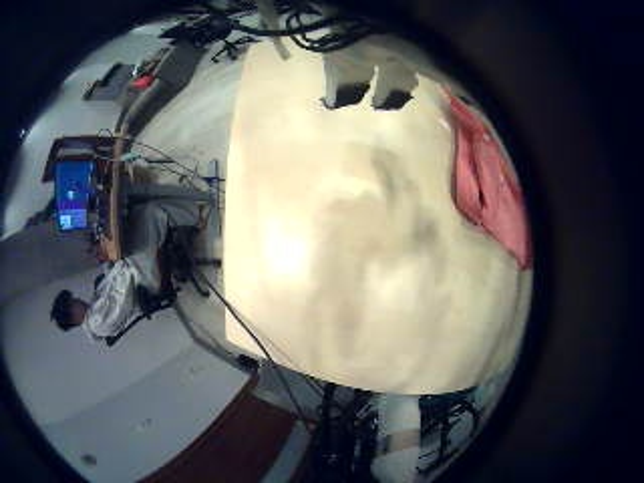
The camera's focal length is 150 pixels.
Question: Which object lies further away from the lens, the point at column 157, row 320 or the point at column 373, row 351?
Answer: Between the point at column 157, row 320 and the point at column 373, row 351, the greater distance from the camera belongs to the point at column 157, row 320.

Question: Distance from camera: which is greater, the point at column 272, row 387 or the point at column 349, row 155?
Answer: Comparing the point at column 349, row 155 and the point at column 272, row 387, the more distant object is the point at column 272, row 387.

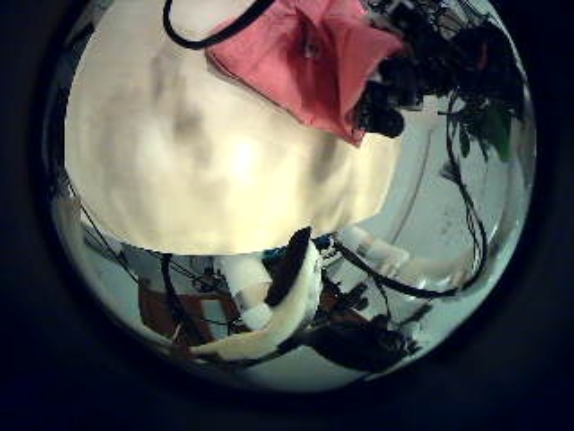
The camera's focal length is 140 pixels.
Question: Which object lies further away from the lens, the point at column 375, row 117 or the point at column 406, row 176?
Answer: Between the point at column 375, row 117 and the point at column 406, row 176, the greater distance from the camera belongs to the point at column 406, row 176.

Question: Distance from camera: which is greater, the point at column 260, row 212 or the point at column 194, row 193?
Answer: Comparing the point at column 194, row 193 and the point at column 260, row 212, the more distant object is the point at column 260, row 212.

